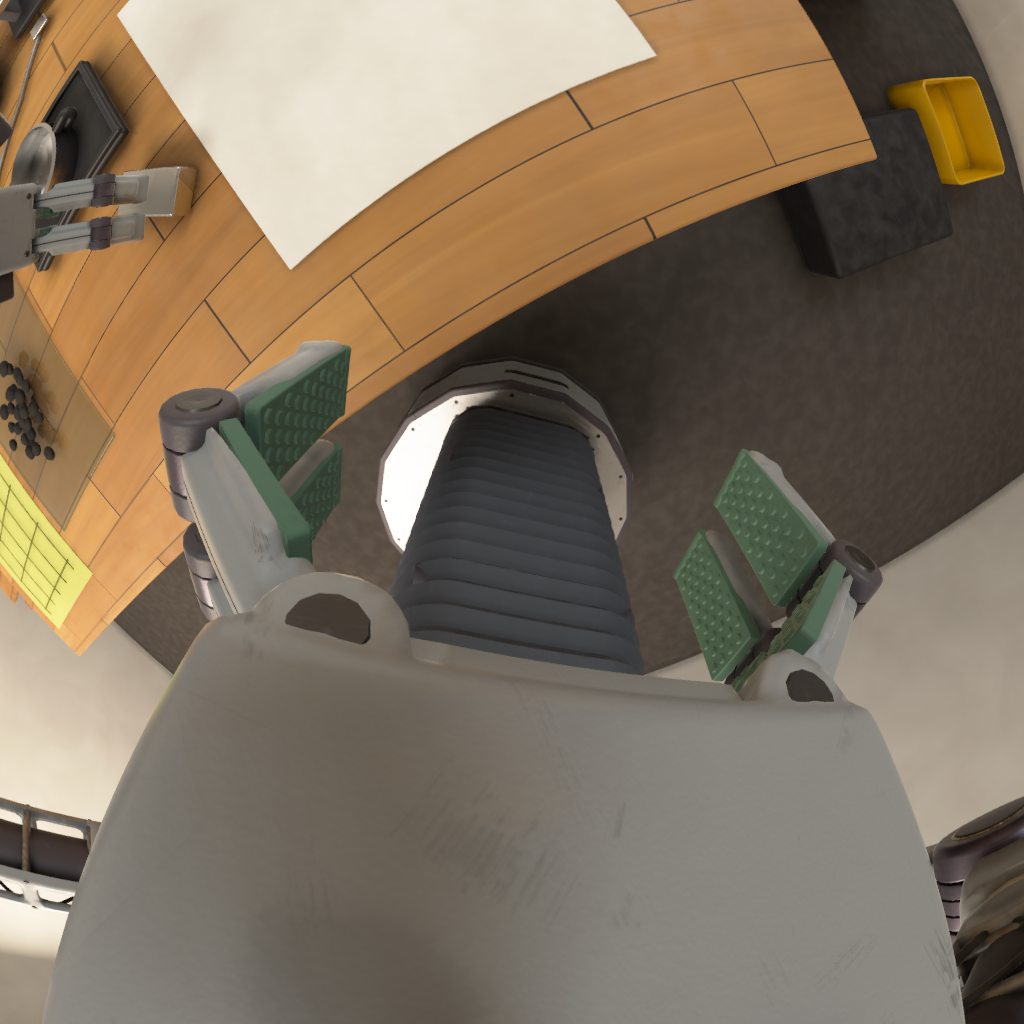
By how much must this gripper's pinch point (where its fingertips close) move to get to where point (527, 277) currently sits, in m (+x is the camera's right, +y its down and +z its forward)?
(0.005, -0.169, 0.188)

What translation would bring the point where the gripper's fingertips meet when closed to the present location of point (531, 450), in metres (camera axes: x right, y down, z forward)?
(0.026, -0.092, 0.626)

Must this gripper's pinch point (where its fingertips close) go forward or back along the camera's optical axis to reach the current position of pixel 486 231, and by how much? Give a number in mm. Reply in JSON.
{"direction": "forward", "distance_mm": 168}

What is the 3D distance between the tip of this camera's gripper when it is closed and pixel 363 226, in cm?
29.4

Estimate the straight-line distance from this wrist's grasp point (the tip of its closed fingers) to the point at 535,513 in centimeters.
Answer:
48.1

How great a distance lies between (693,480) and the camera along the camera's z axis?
49.24 inches

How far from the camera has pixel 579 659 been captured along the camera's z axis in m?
0.413

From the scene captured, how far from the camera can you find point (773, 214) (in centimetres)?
81.5

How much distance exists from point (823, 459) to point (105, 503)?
5.622 feet

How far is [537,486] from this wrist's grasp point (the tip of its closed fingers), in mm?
540

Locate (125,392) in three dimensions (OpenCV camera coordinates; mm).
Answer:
(-431, -133, 364)

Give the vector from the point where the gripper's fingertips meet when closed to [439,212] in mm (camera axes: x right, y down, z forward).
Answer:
(-61, -214, 159)

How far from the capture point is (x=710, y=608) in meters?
0.120

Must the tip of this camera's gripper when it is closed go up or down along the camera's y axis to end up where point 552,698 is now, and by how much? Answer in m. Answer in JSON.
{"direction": "down", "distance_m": 0.027}

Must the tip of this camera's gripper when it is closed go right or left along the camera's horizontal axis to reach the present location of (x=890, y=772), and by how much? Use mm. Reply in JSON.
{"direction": "right", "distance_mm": 37}

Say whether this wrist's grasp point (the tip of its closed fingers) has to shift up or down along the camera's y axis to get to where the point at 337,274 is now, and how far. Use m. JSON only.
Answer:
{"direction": "up", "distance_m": 0.181}

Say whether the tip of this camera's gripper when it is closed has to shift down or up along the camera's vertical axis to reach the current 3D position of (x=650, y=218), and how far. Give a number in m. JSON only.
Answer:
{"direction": "up", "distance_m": 0.212}

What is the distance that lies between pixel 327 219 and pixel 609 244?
221mm

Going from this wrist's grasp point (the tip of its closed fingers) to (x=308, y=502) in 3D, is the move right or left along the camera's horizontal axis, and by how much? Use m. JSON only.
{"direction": "left", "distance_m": 0.059}

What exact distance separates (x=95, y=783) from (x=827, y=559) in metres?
2.848
